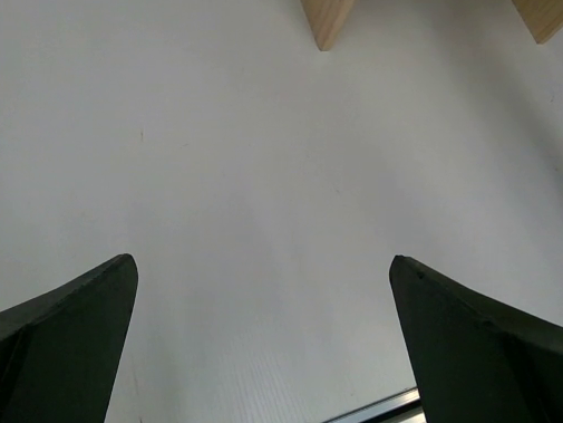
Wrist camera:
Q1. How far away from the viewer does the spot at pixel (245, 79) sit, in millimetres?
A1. Close to 515mm.

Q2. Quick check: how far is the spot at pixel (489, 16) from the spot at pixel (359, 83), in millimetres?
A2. Around 303mm.

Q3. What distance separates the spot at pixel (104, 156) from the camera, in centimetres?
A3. Maybe 43.1cm.

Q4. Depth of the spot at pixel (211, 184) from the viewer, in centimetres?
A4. Somewhere near 44.9cm.

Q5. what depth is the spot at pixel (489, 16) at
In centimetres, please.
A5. 69.1cm from the camera.

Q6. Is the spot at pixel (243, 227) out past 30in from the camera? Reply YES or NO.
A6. NO

